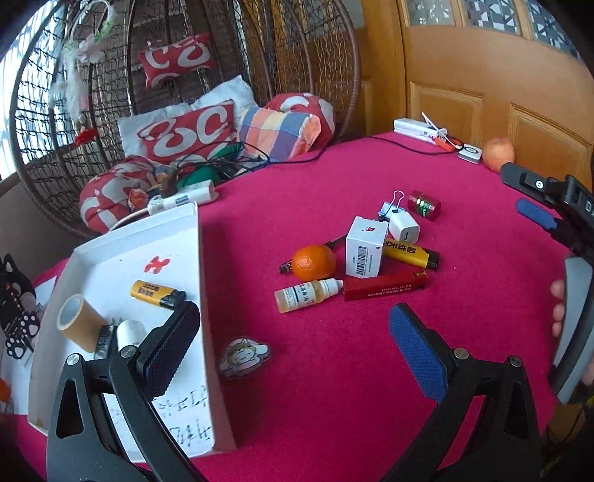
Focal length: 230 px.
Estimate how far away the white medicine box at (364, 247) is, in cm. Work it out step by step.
Real span ≈ 3.2 cm
Endpoints: (346, 243), (382, 252)
Span in pixels = sqrt((382 - 346)^2 + (252 - 243)^2) = 37 px
Distance from the camera = focal length * real span / span in pixels = 230 * 3.2 / 37 = 19.9 cm
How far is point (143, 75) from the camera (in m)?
0.606
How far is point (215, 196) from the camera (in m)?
0.383
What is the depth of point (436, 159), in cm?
40.7
